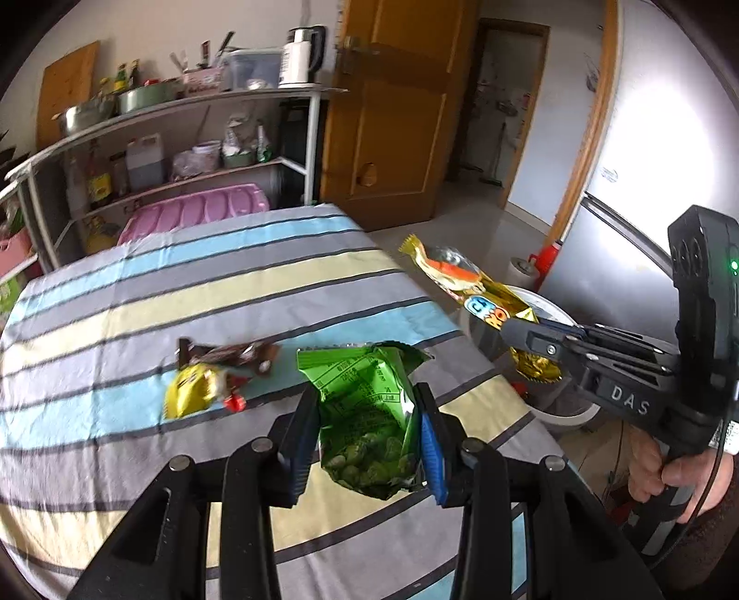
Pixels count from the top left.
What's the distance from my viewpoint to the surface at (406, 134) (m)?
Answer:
1.175 m
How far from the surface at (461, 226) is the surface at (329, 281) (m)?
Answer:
1.726 m
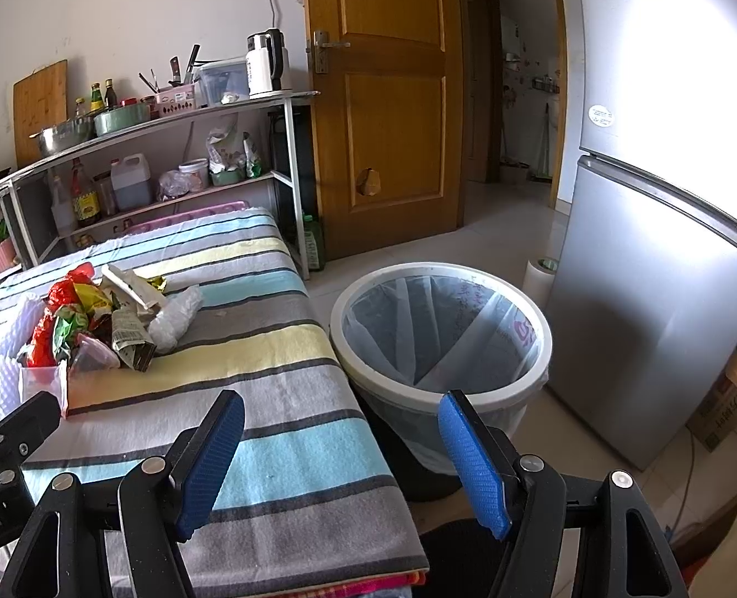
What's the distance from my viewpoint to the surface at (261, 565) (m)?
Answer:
0.118 m
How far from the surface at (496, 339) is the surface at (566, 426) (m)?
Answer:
0.554 m
